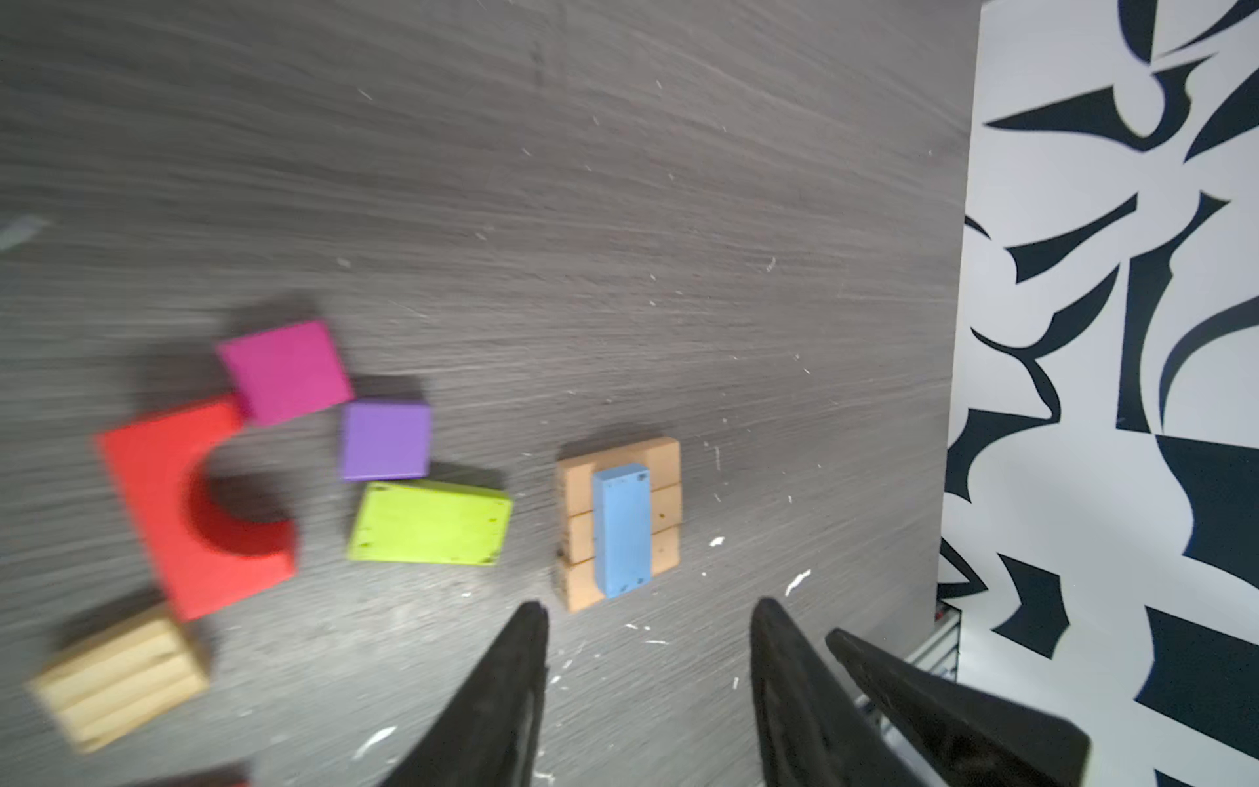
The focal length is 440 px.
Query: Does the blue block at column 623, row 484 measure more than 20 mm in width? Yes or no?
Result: Yes
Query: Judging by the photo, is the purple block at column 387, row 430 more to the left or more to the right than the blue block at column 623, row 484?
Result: Left
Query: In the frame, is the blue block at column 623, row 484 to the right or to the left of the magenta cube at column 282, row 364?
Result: Right
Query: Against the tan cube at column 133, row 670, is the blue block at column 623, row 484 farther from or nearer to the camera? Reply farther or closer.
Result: Farther
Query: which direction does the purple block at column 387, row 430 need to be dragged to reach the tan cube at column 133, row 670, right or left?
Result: Left
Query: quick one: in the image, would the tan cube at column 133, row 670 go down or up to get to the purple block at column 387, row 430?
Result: Up
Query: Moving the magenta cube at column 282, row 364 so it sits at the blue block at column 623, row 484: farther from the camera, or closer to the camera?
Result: Farther
